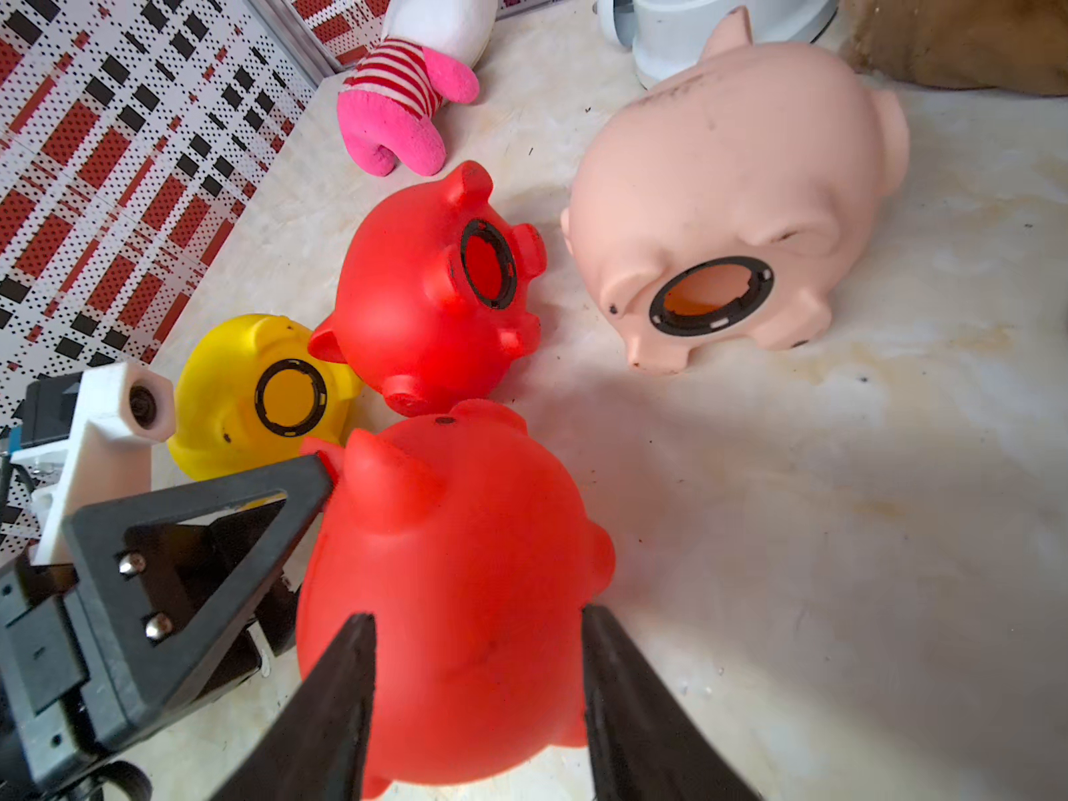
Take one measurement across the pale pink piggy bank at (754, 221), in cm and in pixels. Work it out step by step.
True span ≈ 10.5 cm
Opposite edges: (594, 138), (847, 270)
Span in the image = √((847 − 594)² + (270 − 138)²) = 285 px
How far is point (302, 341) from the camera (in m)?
0.272
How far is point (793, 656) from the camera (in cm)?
16.3
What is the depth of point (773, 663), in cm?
16.4
